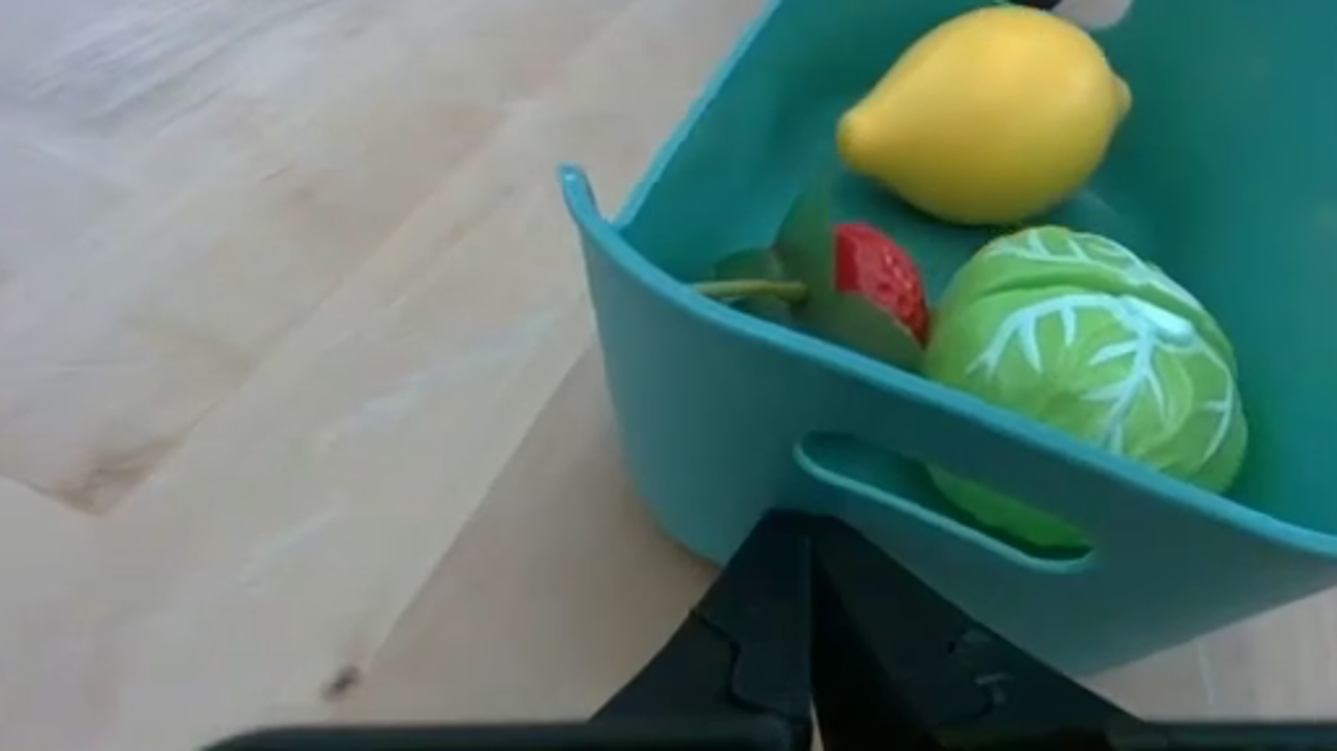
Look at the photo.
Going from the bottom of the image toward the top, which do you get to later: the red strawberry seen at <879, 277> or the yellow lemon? the yellow lemon
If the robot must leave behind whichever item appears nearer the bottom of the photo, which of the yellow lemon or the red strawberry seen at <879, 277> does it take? the yellow lemon
